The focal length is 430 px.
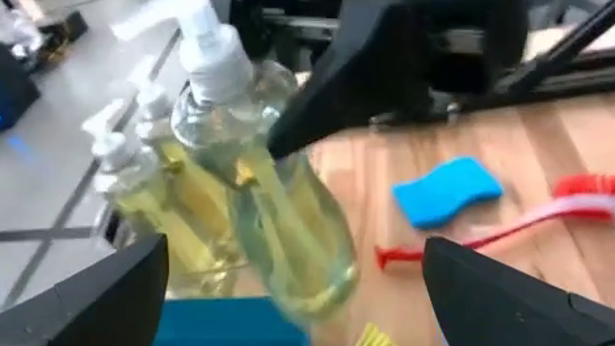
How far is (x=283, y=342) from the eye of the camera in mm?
436

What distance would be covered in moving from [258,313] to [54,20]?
457.1 cm

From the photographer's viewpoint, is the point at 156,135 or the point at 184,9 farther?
the point at 156,135

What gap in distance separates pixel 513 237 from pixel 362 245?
16.4cm

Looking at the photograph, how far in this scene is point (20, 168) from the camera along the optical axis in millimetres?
2473

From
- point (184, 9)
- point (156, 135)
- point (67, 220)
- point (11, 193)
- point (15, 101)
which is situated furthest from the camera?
point (15, 101)

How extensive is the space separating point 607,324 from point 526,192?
506 millimetres

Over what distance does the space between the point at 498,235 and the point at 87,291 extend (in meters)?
0.47

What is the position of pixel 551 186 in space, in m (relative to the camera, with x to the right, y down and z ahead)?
(0.282, 0.017, 0.521)

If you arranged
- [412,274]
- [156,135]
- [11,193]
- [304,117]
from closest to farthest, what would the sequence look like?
1. [304,117]
2. [156,135]
3. [412,274]
4. [11,193]

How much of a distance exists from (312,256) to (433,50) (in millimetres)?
132

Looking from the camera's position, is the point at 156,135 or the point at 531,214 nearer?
the point at 156,135

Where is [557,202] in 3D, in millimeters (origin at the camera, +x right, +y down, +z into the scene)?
(268, 32, 480)

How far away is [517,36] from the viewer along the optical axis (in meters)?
0.19

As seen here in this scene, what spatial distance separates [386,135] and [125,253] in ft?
1.99

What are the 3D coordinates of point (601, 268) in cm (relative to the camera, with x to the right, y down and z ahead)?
(28.5, 9.3, 43.7)

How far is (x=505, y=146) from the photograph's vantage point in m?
0.60

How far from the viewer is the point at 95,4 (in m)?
4.69

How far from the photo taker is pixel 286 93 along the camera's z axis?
0.19 metres

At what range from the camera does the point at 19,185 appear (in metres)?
2.34

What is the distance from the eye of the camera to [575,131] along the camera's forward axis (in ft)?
1.92

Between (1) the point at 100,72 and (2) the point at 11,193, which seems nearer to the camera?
(2) the point at 11,193

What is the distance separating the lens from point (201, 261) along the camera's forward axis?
0.45m
